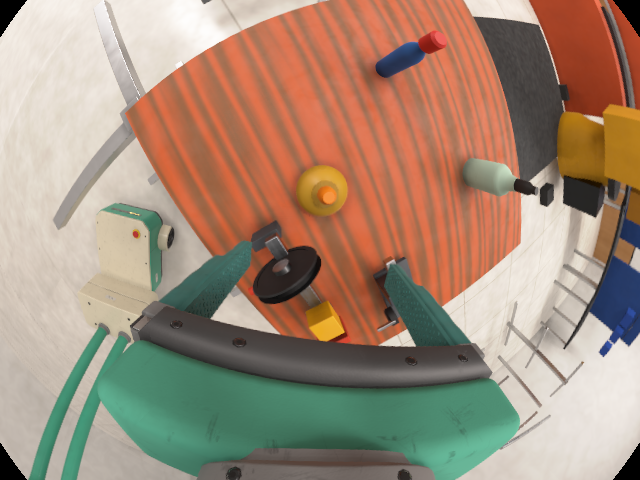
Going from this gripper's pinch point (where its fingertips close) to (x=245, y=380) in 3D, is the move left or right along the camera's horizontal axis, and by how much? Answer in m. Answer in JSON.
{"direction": "left", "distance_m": 0.020}

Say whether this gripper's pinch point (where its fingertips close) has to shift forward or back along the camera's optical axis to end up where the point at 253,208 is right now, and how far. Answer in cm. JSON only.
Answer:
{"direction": "forward", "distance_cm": 16.9}

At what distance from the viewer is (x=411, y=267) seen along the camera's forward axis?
0.492m

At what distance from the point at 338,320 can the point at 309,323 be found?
0.171 feet

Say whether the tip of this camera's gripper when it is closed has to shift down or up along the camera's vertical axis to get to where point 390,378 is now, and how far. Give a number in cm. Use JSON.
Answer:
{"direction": "down", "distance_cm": 2.0}

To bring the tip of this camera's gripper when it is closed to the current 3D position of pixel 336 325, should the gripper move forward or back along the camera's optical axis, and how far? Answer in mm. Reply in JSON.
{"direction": "forward", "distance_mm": 150}

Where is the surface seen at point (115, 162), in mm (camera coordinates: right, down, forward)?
(-1105, -419, 830)

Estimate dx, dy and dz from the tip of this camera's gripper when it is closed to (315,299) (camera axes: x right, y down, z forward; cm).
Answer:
(-0.8, 7.9, 17.7)

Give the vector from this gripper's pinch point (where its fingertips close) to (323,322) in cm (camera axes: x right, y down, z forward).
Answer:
(0.6, 10.9, 14.2)

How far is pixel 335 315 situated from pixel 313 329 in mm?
46

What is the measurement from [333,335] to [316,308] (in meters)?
0.056

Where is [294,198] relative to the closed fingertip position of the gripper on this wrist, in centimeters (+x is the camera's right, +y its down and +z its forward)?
(-4.3, -9.4, 17.6)

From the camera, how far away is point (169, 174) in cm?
32.1

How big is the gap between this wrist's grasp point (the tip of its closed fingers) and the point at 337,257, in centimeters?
23.9

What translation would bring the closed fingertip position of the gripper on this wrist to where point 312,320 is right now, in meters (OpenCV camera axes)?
(-0.012, 0.109, 0.152)

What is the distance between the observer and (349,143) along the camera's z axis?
362 millimetres

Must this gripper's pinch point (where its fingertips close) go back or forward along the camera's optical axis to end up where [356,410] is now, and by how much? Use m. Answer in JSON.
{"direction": "back", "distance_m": 0.161}

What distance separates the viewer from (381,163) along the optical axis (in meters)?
0.385

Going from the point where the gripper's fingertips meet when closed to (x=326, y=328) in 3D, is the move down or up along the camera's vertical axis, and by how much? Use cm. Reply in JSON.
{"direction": "down", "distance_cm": 12.2}

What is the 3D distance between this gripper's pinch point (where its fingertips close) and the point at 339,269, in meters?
0.254
